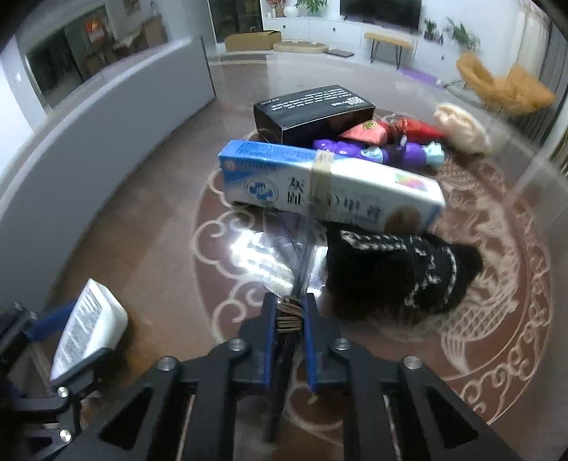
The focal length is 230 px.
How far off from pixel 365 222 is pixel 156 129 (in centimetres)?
24.6

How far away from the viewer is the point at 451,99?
29.5 cm

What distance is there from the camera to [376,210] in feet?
0.430

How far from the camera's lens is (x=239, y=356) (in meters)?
0.070

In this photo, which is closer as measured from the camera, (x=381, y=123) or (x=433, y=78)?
(x=381, y=123)

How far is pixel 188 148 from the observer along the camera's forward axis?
21.7 centimetres

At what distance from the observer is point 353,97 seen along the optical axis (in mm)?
195

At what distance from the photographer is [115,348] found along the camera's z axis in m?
0.114

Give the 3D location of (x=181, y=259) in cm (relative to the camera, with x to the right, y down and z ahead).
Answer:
(-7.1, 2.0, 14.9)

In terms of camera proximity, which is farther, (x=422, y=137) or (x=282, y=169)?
(x=422, y=137)

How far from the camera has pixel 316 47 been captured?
6.803 feet

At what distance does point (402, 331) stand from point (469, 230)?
0.360 ft

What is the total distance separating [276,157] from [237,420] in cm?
15.6

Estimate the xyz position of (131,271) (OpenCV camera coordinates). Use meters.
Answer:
(-0.117, 0.030, 0.146)

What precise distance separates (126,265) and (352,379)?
172 mm

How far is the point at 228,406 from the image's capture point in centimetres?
4.9

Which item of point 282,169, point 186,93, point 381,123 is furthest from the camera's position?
point 186,93

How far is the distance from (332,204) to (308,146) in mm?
71

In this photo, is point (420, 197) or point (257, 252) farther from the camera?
point (257, 252)

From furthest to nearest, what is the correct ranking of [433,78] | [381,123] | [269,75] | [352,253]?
[433,78] > [269,75] > [381,123] > [352,253]

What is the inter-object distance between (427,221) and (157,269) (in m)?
0.183

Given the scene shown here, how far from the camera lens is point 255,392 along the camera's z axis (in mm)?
63

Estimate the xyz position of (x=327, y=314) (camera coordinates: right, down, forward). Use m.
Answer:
(0.025, 0.048, 0.125)
